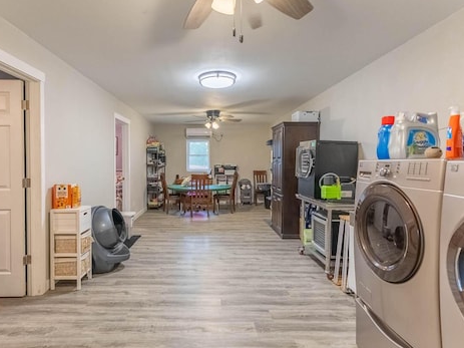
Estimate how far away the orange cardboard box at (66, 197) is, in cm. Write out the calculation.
Edge pixels: (51, 196), (81, 196)
Real size ≈ 30.0 cm
Size in the image = 81 - 51 = 30 px
Focal length ≈ 280 px
Depth = focal length · real size / size in the image = 280 · 30.0 / 30 = 280.0 cm
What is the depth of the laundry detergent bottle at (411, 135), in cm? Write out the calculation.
Edge pixels: (389, 138), (439, 138)
Real size ≈ 29.6 cm
Size in the image = 439 - 389 = 50 px
Depth = focal length · real size / size in the image = 280 · 29.6 / 50 = 165.8 cm
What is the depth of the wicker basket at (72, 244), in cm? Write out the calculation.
Edge pixels: (53, 244), (91, 244)
Real size ≈ 36.8 cm
Size in the image = 91 - 53 = 38 px
Depth = focal length · real size / size in the image = 280 · 36.8 / 38 = 271.2 cm
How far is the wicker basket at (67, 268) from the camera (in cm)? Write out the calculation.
Edge pixels: (53, 267), (77, 267)
Real size ≈ 23.0 cm
Size in the image = 77 - 53 = 24 px
Depth = focal length · real size / size in the image = 280 · 23.0 / 24 = 268.3 cm
